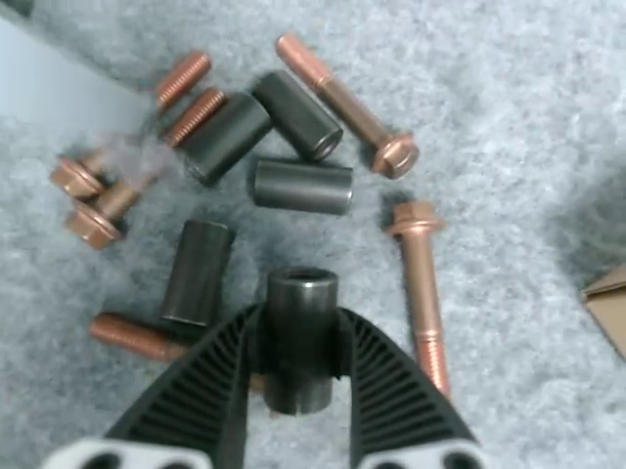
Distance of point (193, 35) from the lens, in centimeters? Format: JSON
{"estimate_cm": 18.2}
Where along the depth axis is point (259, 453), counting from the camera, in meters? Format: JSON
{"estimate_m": 0.141}
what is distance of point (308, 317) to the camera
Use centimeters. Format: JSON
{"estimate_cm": 11.4}
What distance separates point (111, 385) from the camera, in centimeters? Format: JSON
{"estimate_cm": 14.3}
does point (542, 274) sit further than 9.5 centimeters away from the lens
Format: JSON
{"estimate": true}
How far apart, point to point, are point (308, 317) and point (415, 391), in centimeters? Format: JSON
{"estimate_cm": 3.4}
